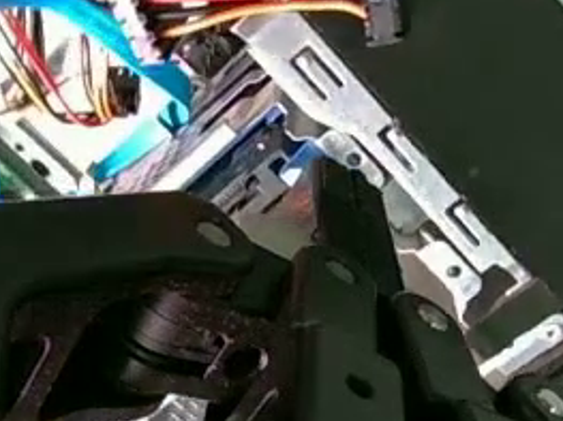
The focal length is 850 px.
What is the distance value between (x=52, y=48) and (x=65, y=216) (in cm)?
24.0

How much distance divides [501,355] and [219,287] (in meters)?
0.102

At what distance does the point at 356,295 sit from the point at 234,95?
0.109 metres

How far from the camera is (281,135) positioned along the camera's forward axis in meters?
0.192

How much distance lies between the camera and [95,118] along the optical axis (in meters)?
0.299

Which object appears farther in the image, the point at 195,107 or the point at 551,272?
the point at 195,107

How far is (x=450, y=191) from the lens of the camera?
0.579 feet

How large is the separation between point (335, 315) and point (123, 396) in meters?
0.030

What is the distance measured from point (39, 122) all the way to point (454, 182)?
0.220 m

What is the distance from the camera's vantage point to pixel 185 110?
254 millimetres

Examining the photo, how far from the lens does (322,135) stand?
18.3 cm

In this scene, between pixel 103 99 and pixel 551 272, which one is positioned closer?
pixel 551 272

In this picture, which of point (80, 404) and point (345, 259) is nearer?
point (80, 404)

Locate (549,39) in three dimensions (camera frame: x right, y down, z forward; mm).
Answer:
(49, -31, 158)

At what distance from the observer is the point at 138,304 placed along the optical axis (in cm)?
10.9

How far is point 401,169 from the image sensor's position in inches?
6.88

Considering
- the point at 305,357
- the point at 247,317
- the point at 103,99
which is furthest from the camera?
the point at 103,99

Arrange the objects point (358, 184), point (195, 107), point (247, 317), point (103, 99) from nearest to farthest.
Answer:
point (247, 317), point (358, 184), point (195, 107), point (103, 99)

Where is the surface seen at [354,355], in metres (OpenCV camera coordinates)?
(0.008, 0.017, 0.098)

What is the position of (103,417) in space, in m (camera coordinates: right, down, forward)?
(-0.024, 0.027, 0.110)

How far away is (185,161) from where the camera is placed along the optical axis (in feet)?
0.658

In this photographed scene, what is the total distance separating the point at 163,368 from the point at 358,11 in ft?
0.239

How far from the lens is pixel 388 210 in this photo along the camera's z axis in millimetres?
199
